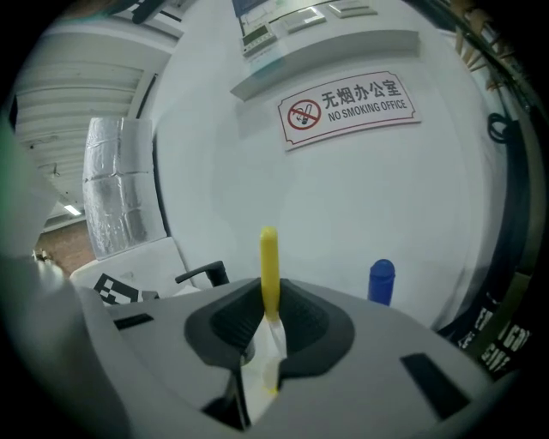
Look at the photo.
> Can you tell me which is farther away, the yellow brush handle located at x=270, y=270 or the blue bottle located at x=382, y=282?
the blue bottle
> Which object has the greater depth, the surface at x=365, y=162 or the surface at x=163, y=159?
the surface at x=163, y=159
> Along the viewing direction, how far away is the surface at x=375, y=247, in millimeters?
about 191 millimeters
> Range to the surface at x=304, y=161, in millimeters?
about 224 millimeters
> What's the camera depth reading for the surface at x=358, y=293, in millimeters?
about 214 millimeters
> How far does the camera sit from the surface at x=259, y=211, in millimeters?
about 288 millimeters
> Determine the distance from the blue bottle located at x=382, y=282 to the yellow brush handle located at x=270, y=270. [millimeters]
about 128 millimeters
